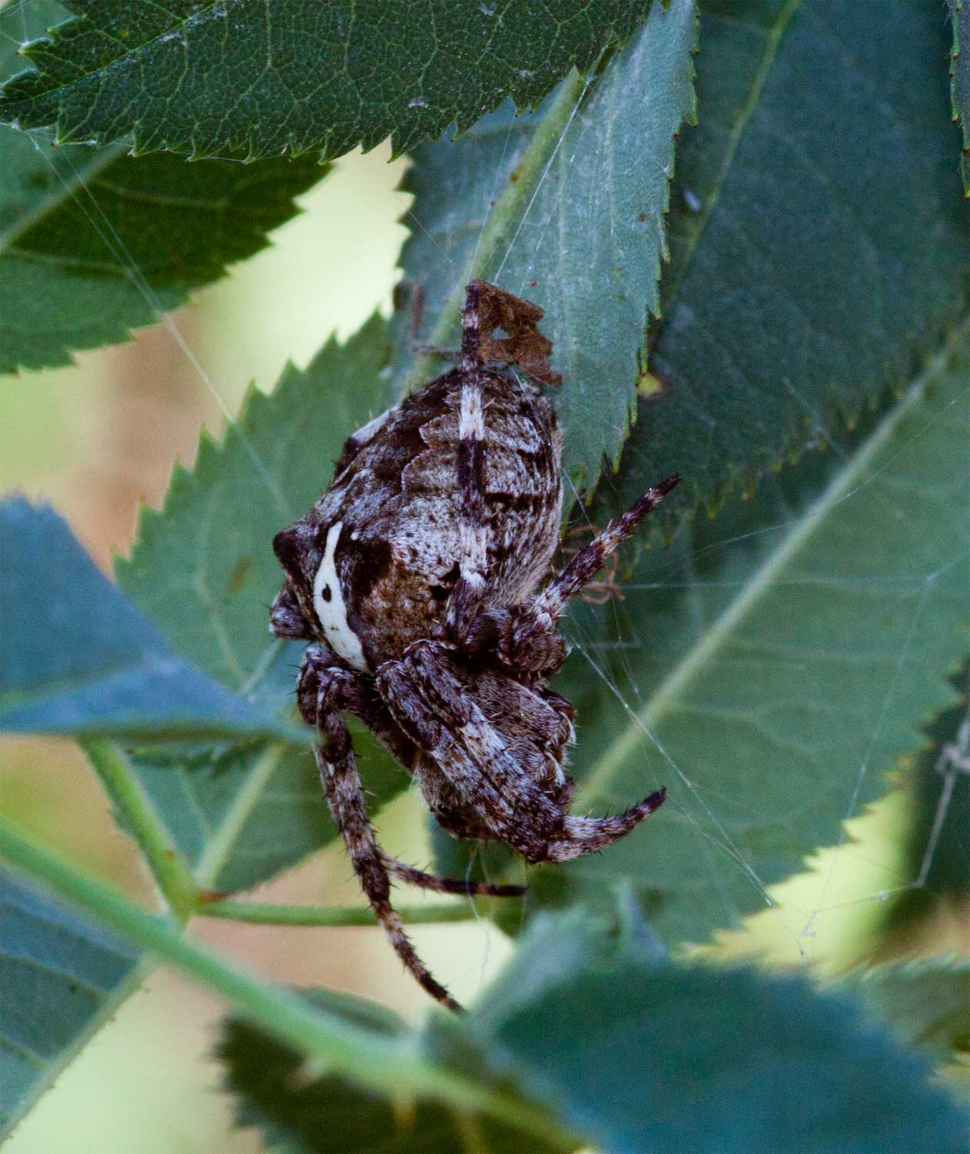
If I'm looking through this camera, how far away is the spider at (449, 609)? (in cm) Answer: 5.7
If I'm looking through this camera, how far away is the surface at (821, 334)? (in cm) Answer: 5.5
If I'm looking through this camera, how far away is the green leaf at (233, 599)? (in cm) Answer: 6.3
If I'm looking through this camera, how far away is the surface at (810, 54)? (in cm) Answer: 5.4
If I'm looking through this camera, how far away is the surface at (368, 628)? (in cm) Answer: 5.8
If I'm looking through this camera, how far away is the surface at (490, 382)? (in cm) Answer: 5.6
